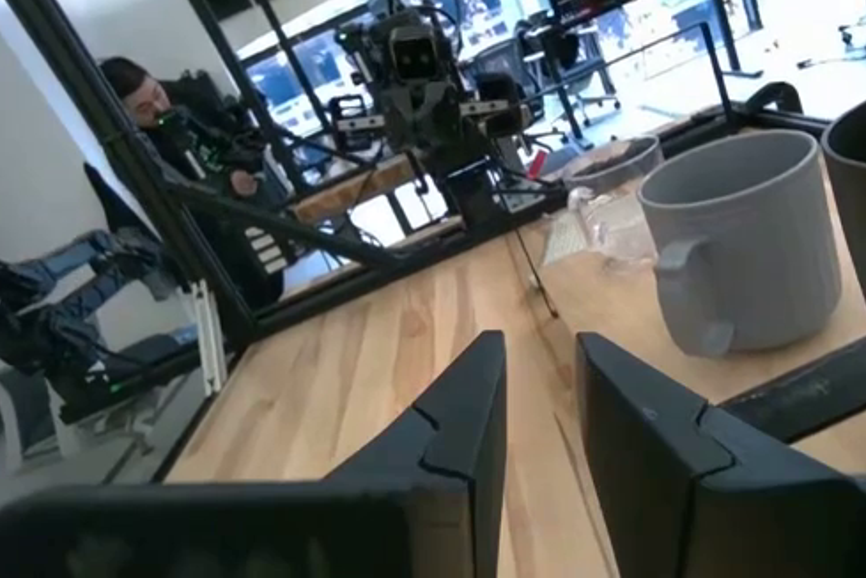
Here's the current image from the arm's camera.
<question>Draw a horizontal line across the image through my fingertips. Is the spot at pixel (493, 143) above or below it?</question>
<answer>above</answer>
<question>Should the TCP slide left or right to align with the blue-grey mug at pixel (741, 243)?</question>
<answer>right</answer>
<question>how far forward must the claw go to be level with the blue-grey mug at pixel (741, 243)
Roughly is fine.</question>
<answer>16 centimeters</answer>
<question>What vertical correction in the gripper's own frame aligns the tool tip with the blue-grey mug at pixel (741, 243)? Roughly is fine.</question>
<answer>down 3 centimeters</answer>
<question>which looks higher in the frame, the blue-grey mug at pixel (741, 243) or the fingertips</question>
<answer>the blue-grey mug at pixel (741, 243)</answer>
